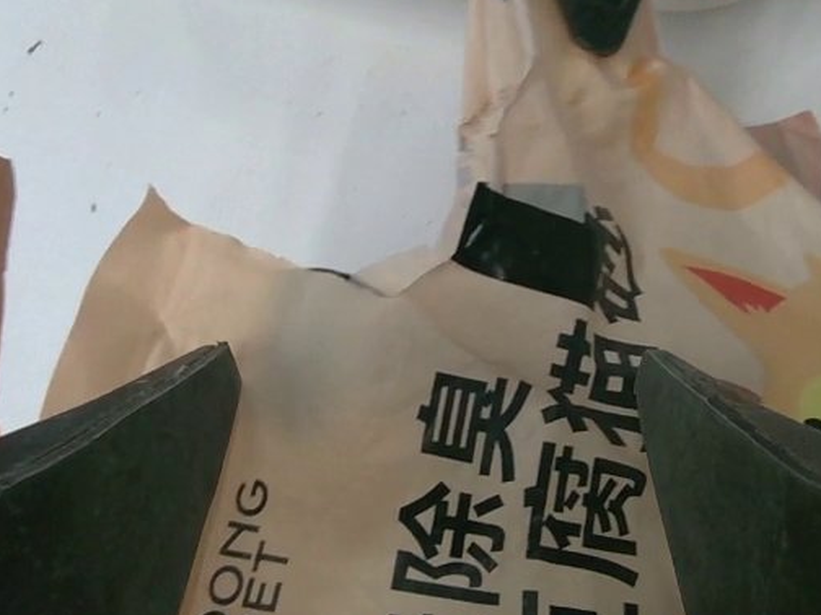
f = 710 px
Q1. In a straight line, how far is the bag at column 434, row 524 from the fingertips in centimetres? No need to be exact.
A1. 3 cm

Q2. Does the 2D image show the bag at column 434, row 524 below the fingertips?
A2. yes

